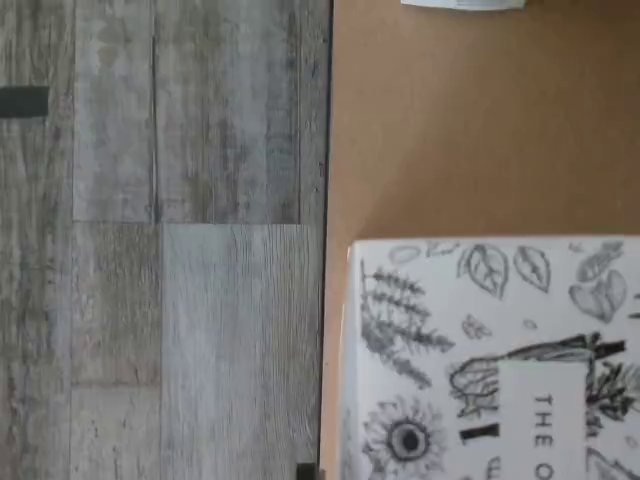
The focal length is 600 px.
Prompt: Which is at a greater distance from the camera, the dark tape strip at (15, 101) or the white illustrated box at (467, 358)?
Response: dark tape strip

